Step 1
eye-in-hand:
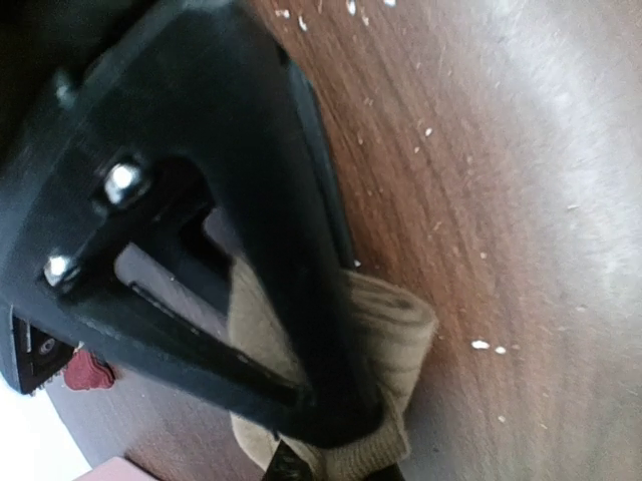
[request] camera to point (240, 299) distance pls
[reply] 6.3 cm
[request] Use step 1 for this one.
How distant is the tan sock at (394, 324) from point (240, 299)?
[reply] 3.0 cm
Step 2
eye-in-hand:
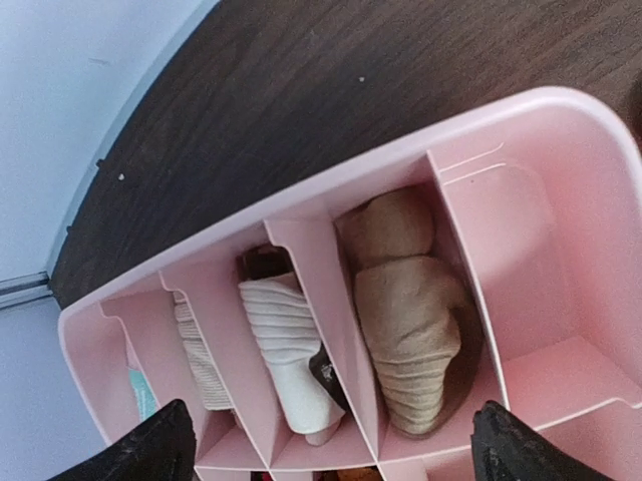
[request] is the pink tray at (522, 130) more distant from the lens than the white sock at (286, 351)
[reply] no
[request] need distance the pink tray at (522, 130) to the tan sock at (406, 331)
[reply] 9.1 cm
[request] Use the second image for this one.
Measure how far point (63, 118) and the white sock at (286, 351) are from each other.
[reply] 25.9 cm
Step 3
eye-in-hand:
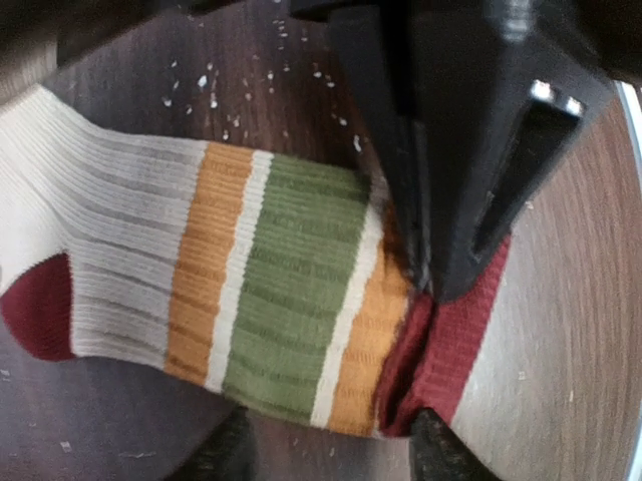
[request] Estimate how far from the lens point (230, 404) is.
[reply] 10.8 cm
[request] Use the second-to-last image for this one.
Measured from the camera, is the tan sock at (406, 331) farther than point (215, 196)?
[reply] no
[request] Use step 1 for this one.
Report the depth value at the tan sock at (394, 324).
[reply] 6.4 cm
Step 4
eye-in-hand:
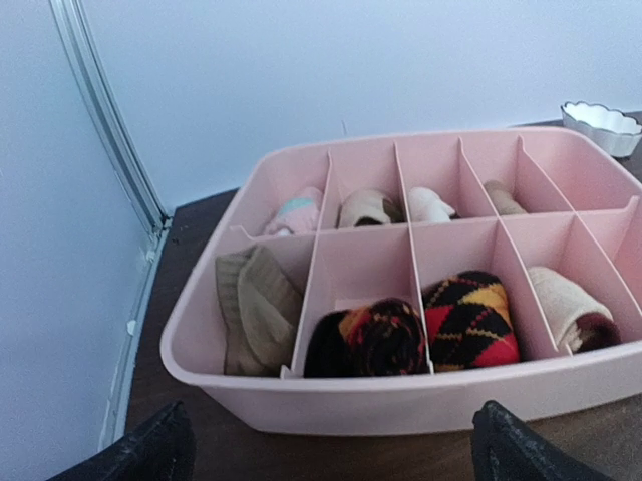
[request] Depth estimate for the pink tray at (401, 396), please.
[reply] 11.8 cm
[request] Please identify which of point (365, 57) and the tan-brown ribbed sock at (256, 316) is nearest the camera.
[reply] the tan-brown ribbed sock at (256, 316)
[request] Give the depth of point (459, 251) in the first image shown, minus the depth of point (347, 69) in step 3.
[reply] 2.8 cm
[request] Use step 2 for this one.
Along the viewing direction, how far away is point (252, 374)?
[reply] 15.8 cm
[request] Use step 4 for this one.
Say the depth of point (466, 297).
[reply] 17.0 cm
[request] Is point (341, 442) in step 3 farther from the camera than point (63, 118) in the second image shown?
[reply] no
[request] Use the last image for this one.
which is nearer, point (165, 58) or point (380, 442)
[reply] point (380, 442)
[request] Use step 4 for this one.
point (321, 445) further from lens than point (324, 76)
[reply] no
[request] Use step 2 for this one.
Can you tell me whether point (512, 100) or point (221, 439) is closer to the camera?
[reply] point (512, 100)
